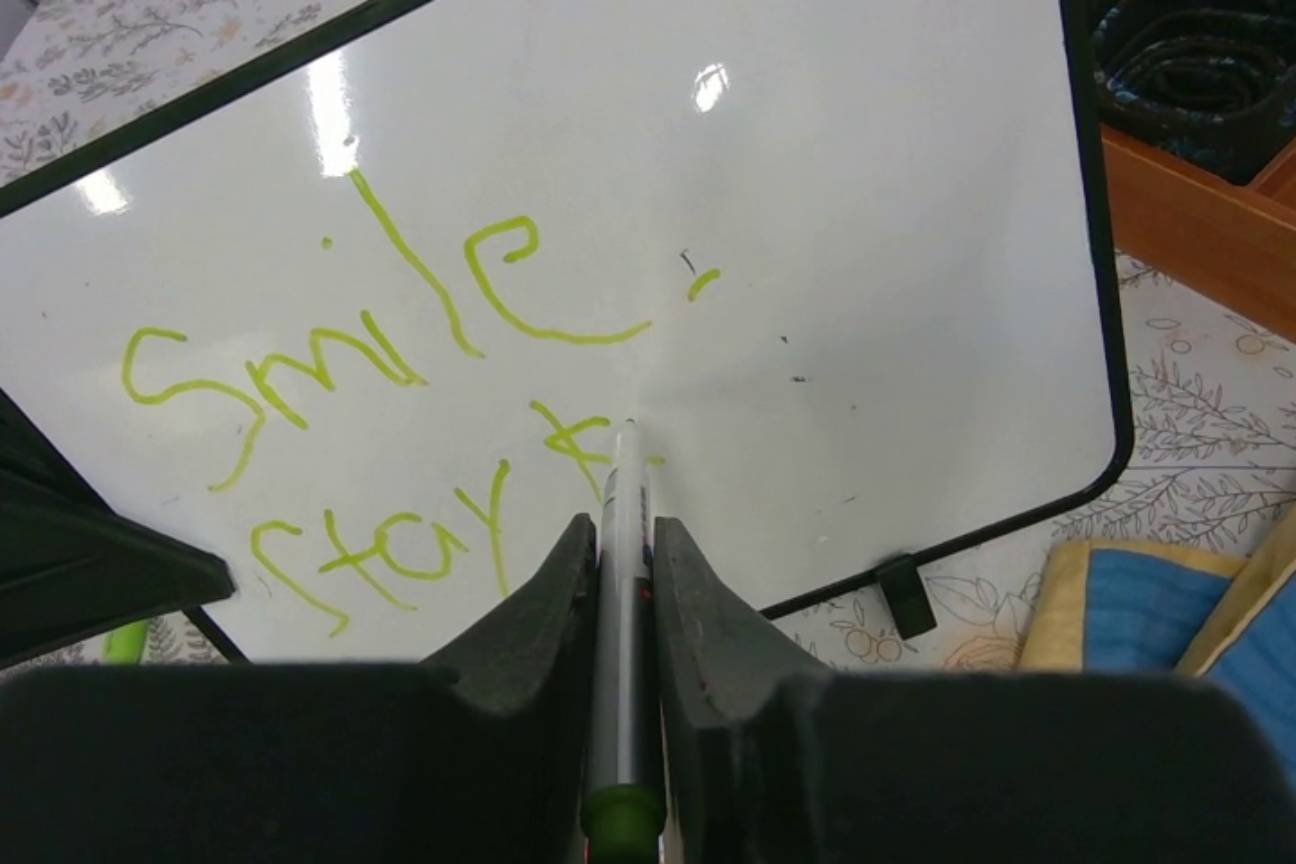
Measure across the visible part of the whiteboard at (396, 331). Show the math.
Actual span ~ 31.4 cm
Edges: (2, 388), (1087, 232)
Apparent span = sqrt((1087 - 2)**2 + (388 - 232)**2) = 1096 px
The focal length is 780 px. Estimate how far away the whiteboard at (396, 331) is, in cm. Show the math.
Distance from the camera = focal length * actual span / apparent span = 780 * 31.4 / 1096 = 22.3 cm
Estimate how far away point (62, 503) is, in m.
0.22
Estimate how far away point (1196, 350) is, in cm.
28.9
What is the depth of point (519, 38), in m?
0.18
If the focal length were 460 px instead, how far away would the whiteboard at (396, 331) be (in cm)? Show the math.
Distance from the camera = focal length * actual span / apparent span = 460 * 31.4 / 1096 = 13.2 cm
